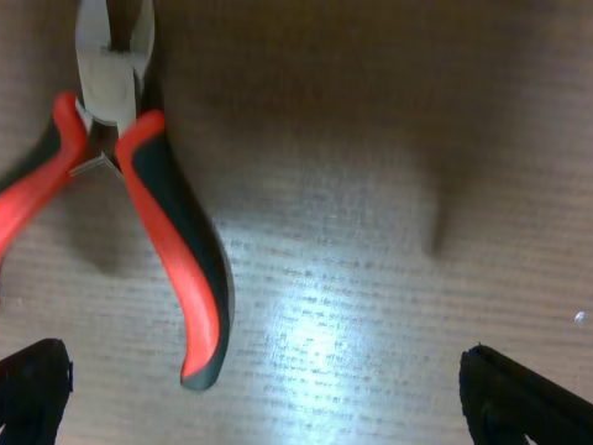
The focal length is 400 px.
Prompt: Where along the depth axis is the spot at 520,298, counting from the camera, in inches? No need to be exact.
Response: 5 in

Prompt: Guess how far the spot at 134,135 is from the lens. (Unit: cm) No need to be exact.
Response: 9 cm

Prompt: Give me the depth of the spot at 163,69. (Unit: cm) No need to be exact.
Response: 9 cm

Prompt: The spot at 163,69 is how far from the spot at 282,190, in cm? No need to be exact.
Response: 4 cm

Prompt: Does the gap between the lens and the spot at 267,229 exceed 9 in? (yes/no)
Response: no

